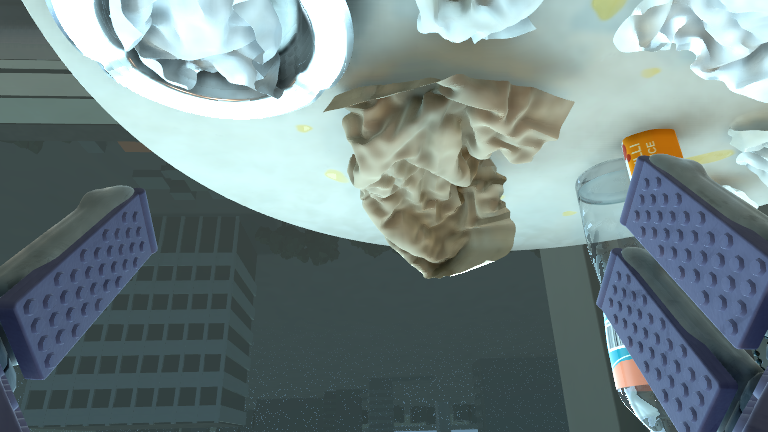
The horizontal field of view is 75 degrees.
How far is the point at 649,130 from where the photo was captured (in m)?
0.345

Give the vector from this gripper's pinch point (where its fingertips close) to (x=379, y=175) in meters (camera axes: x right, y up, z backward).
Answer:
(-0.003, 0.027, -0.169)

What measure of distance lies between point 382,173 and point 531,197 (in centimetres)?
19.1

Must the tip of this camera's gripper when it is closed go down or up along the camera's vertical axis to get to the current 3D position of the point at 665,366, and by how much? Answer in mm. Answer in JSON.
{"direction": "down", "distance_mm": 30}

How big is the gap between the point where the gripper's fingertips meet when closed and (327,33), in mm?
135

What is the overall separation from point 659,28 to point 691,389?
0.631ft

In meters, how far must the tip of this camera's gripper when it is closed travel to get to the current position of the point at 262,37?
0.137

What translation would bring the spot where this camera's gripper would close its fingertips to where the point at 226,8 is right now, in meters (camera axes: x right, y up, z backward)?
(-0.069, 0.094, -0.088)

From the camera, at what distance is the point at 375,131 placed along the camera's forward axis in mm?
287

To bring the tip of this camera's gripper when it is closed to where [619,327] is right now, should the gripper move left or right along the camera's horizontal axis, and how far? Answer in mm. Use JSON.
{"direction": "right", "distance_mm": 60}

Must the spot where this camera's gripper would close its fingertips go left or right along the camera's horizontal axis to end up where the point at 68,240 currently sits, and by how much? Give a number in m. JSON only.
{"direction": "left", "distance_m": 0.064}

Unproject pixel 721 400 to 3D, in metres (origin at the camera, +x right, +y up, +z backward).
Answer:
(0.062, -0.034, -0.092)

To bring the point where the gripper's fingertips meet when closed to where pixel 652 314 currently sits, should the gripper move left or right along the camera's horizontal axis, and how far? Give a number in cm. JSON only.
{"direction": "right", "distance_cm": 6.1}

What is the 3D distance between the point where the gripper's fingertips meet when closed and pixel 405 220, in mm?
254

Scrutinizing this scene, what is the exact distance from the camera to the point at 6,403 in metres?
0.066

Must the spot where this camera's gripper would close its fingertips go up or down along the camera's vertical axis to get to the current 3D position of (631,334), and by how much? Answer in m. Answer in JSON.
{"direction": "down", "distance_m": 0.026}

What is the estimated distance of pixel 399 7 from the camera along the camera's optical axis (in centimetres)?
24.2

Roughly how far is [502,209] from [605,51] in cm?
13.0

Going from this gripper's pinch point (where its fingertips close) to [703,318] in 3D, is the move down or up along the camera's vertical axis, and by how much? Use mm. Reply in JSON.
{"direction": "down", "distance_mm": 19}

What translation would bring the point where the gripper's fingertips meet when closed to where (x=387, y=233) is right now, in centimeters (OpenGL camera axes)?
(0.3, -1.1, -25.3)
